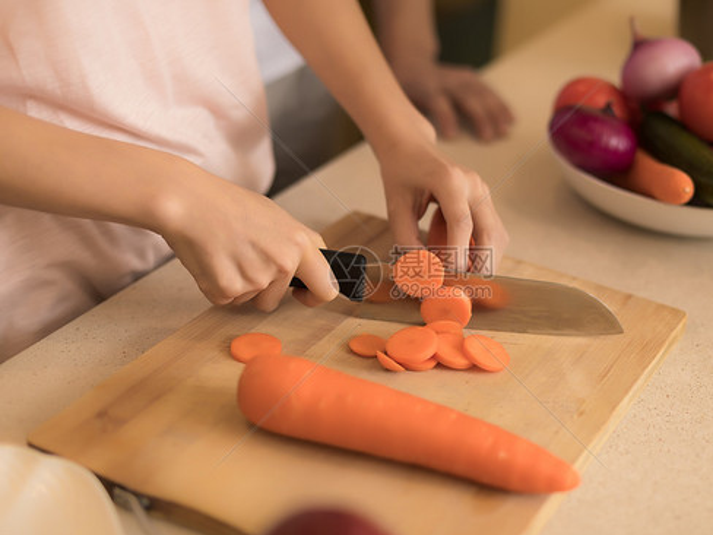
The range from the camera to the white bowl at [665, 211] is 932 millimetres.
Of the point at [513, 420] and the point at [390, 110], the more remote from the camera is the point at [390, 110].
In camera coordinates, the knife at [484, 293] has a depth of 840 millimetres.
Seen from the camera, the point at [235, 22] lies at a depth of 933 millimetres.
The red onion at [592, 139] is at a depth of 939 millimetres.
